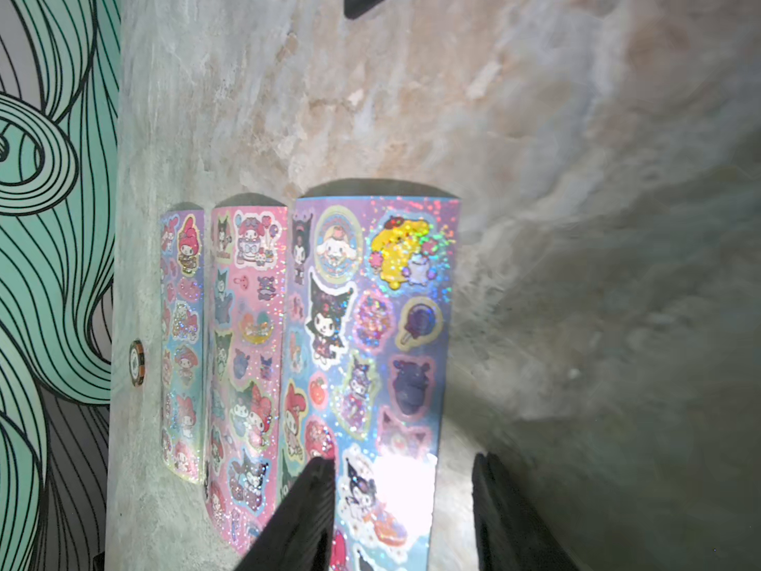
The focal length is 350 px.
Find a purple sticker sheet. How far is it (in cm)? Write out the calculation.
Position in the image: (181, 265)
Endpoints: (181, 211), (182, 477)
Span in pixels = sqrt((182 - 181)^2 + (477 - 211)^2) = 266 px
Real span ≈ 16.5 cm
Depth = focal length * real span / span in pixels = 350 * 16.5 / 266 = 21.7 cm
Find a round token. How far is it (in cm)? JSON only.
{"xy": [136, 358], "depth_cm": 32.2}
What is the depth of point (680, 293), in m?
0.068
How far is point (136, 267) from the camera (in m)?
0.323
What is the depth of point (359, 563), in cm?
12.5
